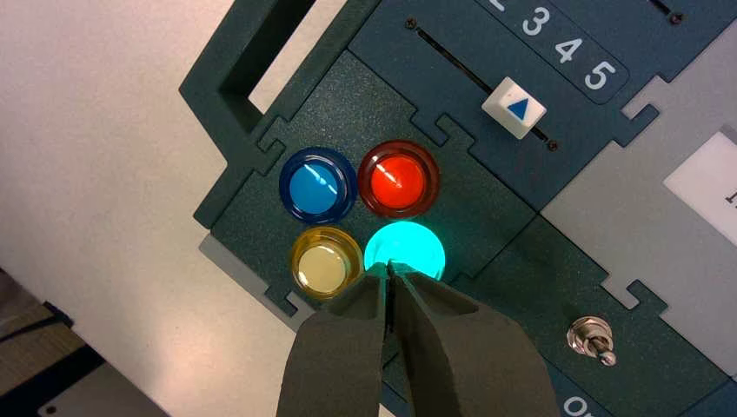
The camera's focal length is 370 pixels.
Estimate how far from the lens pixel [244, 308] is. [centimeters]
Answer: 26.6 cm
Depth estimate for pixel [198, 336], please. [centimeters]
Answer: 27.6 cm
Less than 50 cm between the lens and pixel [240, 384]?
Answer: Yes
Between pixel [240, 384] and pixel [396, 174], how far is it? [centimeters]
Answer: 22.9 cm
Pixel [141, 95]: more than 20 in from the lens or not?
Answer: No
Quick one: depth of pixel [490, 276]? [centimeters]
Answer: 14.6 cm
